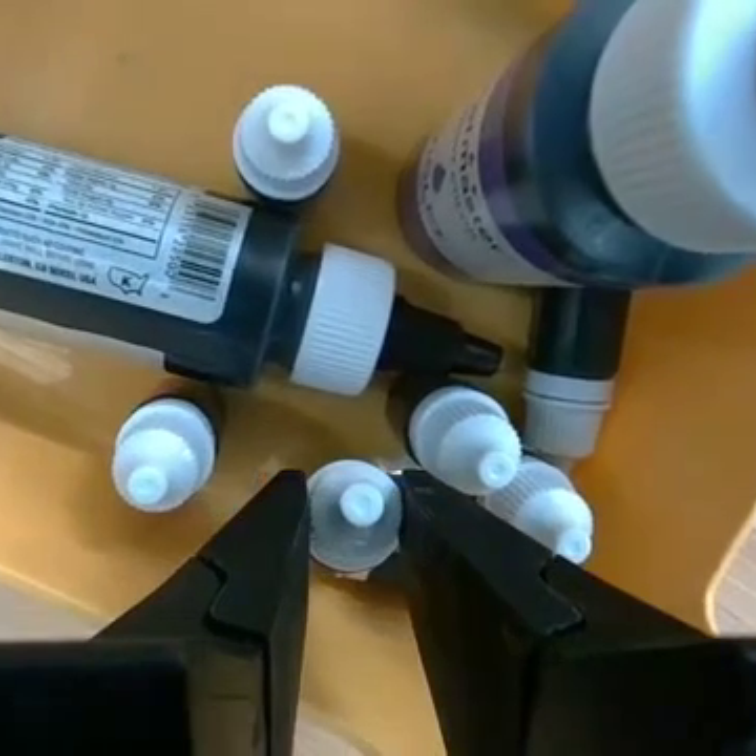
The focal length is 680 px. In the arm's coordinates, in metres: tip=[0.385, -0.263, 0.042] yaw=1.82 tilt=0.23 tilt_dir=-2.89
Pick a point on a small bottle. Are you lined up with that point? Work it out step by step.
Small bottle: at (351, 505)
Where the gripper would land: (360, 495)
Gap right in the image ~ -0.003 m
Gap up in the image ~ 0.002 m
Image right, in the arm's axes = (cos(yaw), sin(yaw)) = (cos(1.82), sin(1.82)) = (-0.247, 0.969)
Image up, in the arm's axes = (-sin(yaw), cos(yaw)) = (-0.969, -0.247)
Move = gap right * image right + gap up * image up = -0.003 * (-0.247, 0.969) + 0.002 * (-0.969, -0.247) = (-0.001, -0.003) m
Target = tip + move = (0.385, -0.263) + (-0.001, -0.003) = (0.384, -0.266) m
Length of the move = sqrt((-0.001)**2 + (-0.003)**2) = 0.003 m
Lined up (within 0.02 m)? 0.003 < 0.02, so yes
